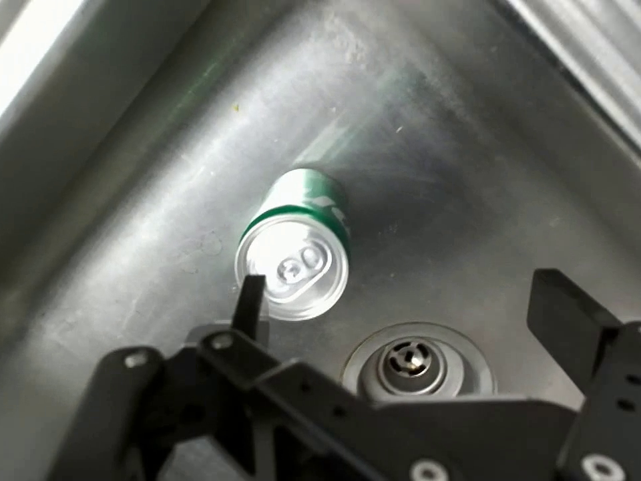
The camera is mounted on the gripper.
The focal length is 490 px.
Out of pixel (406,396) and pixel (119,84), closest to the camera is pixel (119,84).
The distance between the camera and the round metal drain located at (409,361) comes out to 388 mm.
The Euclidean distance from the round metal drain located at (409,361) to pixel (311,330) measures 87 mm.
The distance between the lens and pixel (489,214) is 330 mm.
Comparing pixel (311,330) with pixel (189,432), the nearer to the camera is pixel (189,432).
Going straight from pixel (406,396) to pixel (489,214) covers 168 mm.
